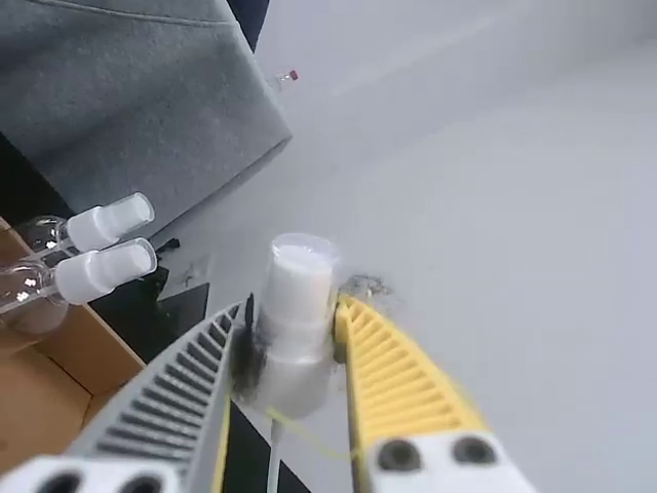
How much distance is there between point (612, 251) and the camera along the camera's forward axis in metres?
0.85

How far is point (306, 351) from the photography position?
11.8cm

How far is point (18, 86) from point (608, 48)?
139.1 cm

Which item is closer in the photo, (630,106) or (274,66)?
(630,106)

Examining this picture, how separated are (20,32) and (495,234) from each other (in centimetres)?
91.4

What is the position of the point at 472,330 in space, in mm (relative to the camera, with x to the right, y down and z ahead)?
(297, 171, 897)

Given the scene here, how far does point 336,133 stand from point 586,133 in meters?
0.89

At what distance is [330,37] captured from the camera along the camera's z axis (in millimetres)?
1649

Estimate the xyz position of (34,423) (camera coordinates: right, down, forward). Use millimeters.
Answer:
(-192, 124, 318)

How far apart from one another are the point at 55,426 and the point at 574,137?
3.821 ft

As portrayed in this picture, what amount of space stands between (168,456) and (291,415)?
1.94 inches

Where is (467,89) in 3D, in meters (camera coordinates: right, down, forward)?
(0.483, -0.485, 1.508)

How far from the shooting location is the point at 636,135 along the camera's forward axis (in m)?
1.00

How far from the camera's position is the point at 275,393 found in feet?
0.39

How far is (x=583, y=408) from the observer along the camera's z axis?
703 mm

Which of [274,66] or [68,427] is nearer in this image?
[68,427]

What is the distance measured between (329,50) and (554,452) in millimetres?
1431

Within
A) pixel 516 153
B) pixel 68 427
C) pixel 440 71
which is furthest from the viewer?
pixel 440 71

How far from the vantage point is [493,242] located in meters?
1.02

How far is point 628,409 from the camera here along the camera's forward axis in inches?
26.31

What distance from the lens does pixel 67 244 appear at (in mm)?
253

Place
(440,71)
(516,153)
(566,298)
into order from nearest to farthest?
(566,298), (516,153), (440,71)

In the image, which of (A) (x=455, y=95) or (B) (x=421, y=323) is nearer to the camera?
(B) (x=421, y=323)
